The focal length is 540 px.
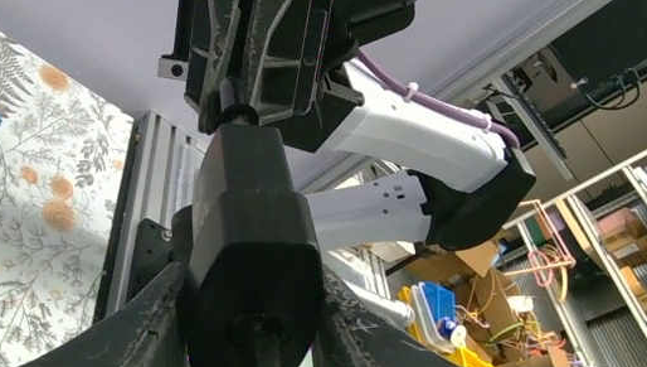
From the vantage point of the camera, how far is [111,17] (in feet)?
2.280

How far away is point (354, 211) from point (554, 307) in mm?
3827

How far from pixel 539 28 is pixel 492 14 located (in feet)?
0.214

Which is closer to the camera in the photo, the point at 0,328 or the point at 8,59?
the point at 0,328

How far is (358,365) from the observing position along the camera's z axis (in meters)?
0.080

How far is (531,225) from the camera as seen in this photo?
14.402ft

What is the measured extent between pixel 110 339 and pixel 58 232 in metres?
0.531

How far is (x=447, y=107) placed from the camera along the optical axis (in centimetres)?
47.8

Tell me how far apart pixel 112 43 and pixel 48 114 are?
0.145 metres

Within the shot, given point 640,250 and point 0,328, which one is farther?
point 640,250

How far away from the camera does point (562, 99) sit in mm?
4815

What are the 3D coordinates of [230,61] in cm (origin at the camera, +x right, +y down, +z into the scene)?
(-3.6, -4.6, 20.5)

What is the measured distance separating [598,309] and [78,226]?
404.0cm

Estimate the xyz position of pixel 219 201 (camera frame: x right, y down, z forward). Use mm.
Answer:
(-23, 4, 116)

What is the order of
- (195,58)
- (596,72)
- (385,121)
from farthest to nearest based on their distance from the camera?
1. (596,72)
2. (385,121)
3. (195,58)

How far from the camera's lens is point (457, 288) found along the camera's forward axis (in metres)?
3.588

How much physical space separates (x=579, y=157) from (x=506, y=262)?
1158mm

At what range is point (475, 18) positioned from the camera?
0.786 meters

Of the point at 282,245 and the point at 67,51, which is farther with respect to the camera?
the point at 67,51

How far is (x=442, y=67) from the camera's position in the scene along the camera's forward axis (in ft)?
2.728

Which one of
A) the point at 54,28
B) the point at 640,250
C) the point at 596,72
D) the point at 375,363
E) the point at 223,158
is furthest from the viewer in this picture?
the point at 640,250

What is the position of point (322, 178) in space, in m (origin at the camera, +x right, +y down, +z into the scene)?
(-0.004, -0.008, 0.874)

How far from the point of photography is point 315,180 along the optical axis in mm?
879
